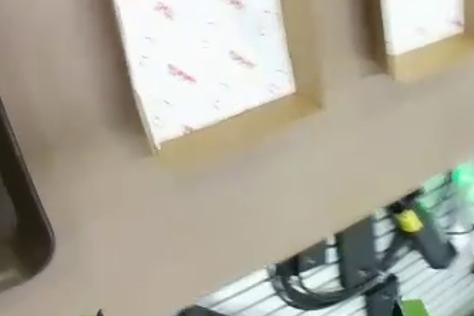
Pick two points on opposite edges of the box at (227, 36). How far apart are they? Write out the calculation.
Actual size ≈ 12.8 cm
Edges: (126, 57), (312, 20)
Size in the image = √((312 − 126)² + (57 − 20)²) = 190 px
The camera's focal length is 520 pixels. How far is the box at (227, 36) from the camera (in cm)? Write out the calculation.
Distance = focal length × actual size ÷ size in the image = 520 × 12.8 ÷ 190 = 35.0 cm
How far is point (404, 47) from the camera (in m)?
0.43
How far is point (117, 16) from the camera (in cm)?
29.0
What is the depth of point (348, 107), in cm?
42.0
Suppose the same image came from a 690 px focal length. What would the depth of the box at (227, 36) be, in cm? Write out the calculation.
Distance = focal length × actual size ÷ size in the image = 690 × 12.8 ÷ 190 = 46.5 cm
